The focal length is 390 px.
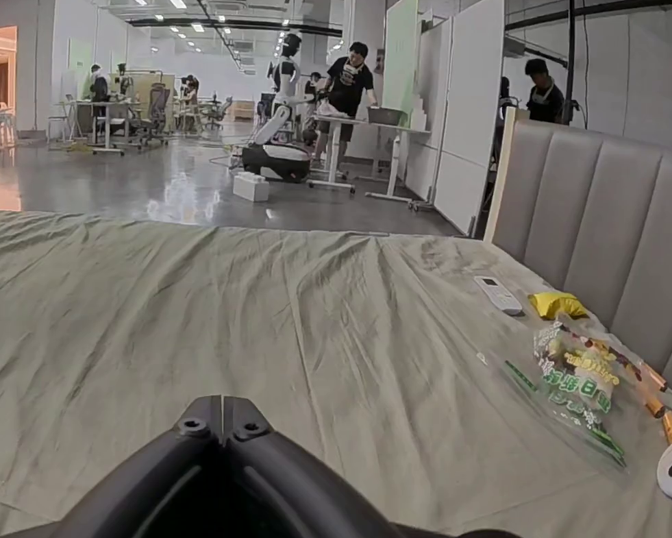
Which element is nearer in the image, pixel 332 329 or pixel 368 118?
pixel 332 329

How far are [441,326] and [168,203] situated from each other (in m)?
2.720

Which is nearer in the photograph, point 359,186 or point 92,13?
point 359,186

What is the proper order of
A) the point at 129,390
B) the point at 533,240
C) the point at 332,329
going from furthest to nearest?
the point at 533,240 > the point at 332,329 > the point at 129,390

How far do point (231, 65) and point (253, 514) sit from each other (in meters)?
7.347

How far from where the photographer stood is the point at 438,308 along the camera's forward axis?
673 mm

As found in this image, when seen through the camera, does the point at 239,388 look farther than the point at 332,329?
No

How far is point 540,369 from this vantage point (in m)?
0.513

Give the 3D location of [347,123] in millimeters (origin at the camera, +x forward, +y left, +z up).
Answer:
(3829, -166, 1465)

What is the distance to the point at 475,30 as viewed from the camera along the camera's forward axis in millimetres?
2524

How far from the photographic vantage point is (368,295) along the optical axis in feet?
2.232

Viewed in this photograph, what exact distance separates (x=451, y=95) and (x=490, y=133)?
866mm

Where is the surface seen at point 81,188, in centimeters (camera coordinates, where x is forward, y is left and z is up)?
(292.8, 227.8, 72.4)

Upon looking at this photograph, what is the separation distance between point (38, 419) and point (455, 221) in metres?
3.023

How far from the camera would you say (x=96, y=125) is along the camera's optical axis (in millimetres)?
4819

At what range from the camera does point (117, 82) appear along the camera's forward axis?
494.8 cm

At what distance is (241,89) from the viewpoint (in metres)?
6.341

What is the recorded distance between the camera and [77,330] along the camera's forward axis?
0.421 metres

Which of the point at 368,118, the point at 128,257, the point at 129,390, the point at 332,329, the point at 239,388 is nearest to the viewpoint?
the point at 129,390

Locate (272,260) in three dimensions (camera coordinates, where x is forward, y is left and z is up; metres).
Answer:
(0.756, 0.123, 0.017)

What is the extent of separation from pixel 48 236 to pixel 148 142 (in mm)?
5628

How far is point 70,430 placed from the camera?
0.286 metres

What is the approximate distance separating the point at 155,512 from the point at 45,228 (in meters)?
0.900
